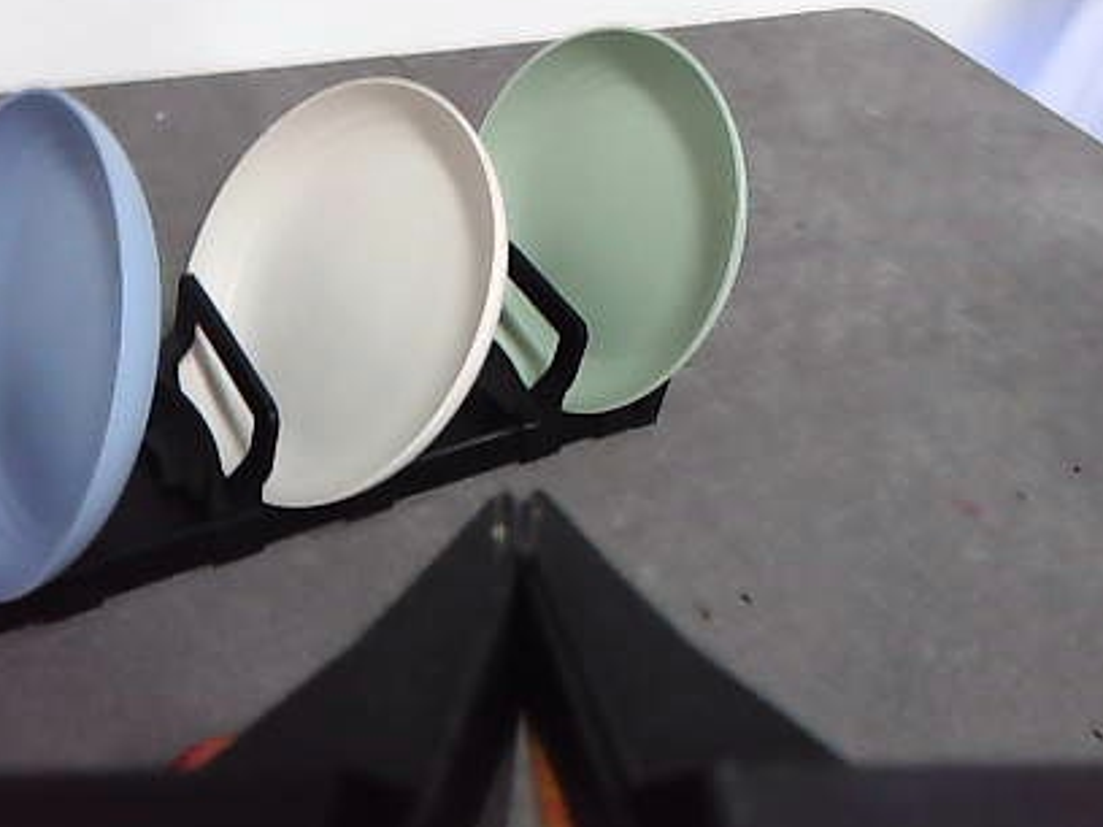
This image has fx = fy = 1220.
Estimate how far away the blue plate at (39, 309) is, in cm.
46.8
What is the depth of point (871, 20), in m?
1.18
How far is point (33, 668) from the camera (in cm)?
48.9
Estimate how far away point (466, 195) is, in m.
0.55
